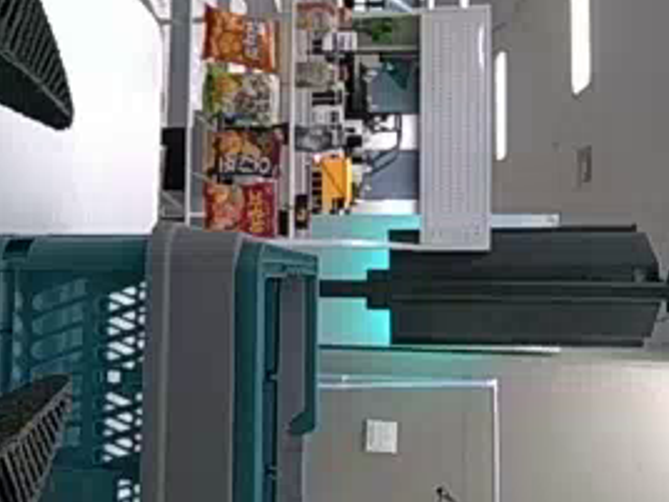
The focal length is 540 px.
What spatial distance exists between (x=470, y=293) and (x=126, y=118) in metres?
1.083

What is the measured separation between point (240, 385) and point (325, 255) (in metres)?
2.117

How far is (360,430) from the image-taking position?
2256 millimetres

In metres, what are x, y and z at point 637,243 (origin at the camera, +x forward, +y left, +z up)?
(1.589, -0.840, 0.021)

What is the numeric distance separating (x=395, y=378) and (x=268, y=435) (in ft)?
5.793

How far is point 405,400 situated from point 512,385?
42.5cm

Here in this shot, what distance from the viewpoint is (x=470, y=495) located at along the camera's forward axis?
221.3 cm

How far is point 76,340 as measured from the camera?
270 mm

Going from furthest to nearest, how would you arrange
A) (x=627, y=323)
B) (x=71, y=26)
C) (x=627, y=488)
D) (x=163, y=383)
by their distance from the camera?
(x=627, y=488) → (x=627, y=323) → (x=71, y=26) → (x=163, y=383)

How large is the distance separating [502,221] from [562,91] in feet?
9.728

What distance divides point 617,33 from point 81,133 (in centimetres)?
408.4

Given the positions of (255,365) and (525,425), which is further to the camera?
(525,425)

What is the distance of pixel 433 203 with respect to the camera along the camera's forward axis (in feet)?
5.184

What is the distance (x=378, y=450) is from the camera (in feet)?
7.370

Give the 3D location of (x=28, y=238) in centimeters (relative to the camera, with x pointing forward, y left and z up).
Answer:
(26.6, 15.9, 0.6)

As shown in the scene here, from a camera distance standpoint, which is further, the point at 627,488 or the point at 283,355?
the point at 627,488

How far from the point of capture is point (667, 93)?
3.164m

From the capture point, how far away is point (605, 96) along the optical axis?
12.672 feet

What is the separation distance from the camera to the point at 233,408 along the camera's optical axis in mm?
251

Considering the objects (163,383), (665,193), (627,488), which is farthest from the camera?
(665,193)

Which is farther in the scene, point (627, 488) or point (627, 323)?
point (627, 488)

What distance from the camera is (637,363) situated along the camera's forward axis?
2.214 m

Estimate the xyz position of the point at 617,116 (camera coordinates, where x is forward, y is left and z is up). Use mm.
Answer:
(3689, -1828, 879)
